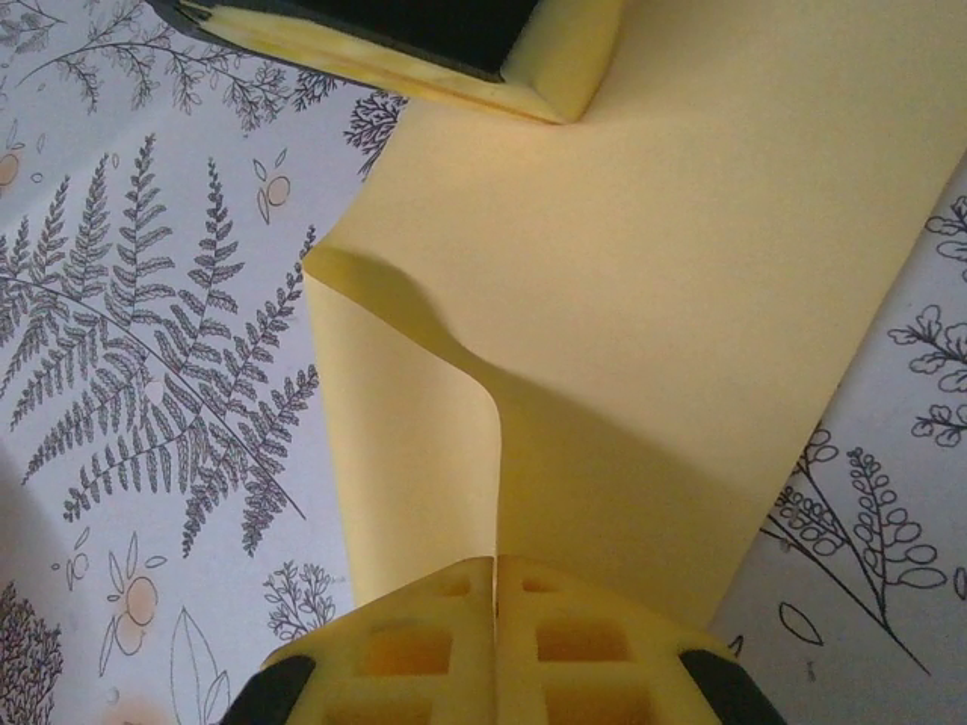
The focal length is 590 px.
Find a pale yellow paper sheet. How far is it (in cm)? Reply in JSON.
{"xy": [659, 275], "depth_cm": 9.5}
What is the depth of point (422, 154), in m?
0.121
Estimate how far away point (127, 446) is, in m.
0.145
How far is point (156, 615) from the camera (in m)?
0.131
